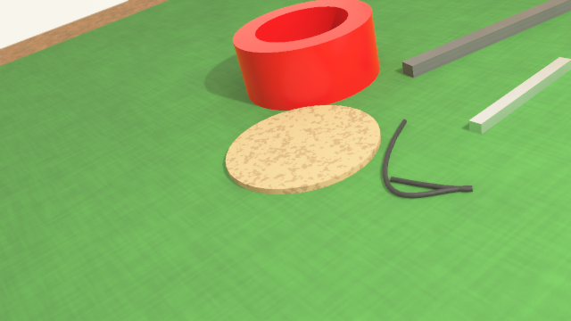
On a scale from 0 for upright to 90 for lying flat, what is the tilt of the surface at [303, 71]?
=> 0°
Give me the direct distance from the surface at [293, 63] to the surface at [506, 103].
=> 6 inches
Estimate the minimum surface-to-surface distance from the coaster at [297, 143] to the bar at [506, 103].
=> 2 inches
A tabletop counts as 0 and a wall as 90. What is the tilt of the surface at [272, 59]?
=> 90°
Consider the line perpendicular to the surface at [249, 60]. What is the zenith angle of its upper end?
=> 90°
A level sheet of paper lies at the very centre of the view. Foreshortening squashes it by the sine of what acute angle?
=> 31°
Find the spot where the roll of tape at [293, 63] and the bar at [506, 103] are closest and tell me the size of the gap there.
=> 4 inches
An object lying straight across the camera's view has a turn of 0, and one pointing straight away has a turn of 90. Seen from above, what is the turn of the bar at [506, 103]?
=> 38°
